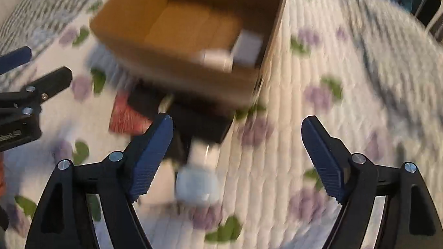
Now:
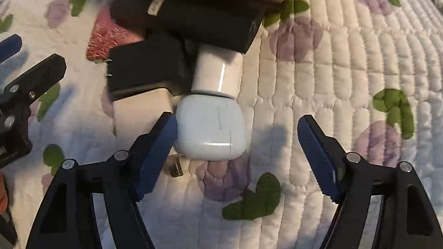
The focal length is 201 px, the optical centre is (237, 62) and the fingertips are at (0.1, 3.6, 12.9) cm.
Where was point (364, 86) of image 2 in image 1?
[298, 166]
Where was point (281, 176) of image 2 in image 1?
[241, 219]
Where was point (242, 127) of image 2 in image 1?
[218, 187]
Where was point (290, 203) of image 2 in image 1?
[248, 234]
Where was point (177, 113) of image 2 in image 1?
[177, 177]
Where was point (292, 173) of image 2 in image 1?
[248, 216]
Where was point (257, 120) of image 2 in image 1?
[227, 184]
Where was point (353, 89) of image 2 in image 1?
[290, 167]
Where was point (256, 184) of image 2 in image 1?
[225, 221]
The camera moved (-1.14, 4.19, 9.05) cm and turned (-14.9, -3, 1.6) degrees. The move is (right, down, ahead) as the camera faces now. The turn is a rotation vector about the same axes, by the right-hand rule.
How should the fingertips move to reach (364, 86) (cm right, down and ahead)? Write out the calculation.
Match in image 1: (298, 166)
Lens distortion: too large to triangulate
Depth by eye ~ 12.8 cm
Right of the camera ~ 9.5 cm
Down from the camera ~ 1.8 cm
Offset = (right, down, depth) - fingertips = (9.5, 1.8, 12.8) - (0.1, 3.6, 12.9) = (9.4, -1.8, -0.1) cm
Between the fingers? no
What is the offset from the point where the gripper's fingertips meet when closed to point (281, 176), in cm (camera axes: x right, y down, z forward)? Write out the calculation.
Match in image 1: (241, 219)
Lens distortion: too large to triangulate
Depth by eye ~ 11.9 cm
Right of the camera ~ 3.0 cm
Down from the camera ~ 7.8 cm
Offset = (right, down, depth) - fingertips = (3.0, 7.8, 11.9) - (0.1, 3.6, 12.9) = (2.9, 4.2, -1.0) cm
Between the fingers? no
